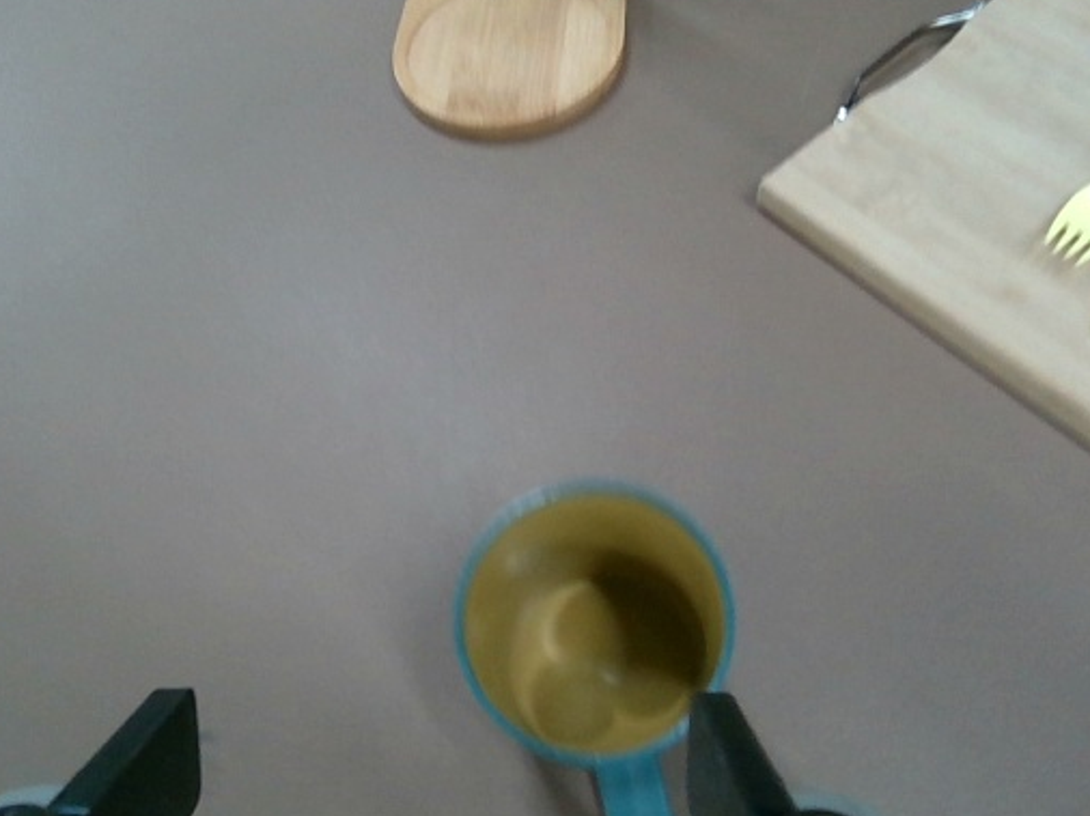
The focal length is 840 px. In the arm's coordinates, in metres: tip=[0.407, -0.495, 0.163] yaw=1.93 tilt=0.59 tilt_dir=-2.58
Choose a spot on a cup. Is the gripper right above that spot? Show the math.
Cup: pixel (591, 599)
Spot straight below the gripper: (534, 798)
Error right in the image ~ 0.026 m
Error up in the image ~ 0.073 m
Image right, in the arm's axes = (cos(yaw), sin(yaw)) = (cos(1.93), sin(1.93)) = (-0.352, 0.936)
Image up, in the arm's axes = (-sin(yaw), cos(yaw)) = (-0.936, -0.352)
Move = error right * image right + error up * image up = 0.026 * (-0.352, 0.936) + 0.073 * (-0.936, -0.352) = (-0.077, -0.001) m
Target = tip + move = (0.407, -0.495) + (-0.077, -0.001) = (0.330, -0.496) m
Distance to move = sqrt((-0.077)**2 + (-0.001)**2) = 0.077 m
Lined up (within 0.02 m)? 0.077 >= 0.02, so no
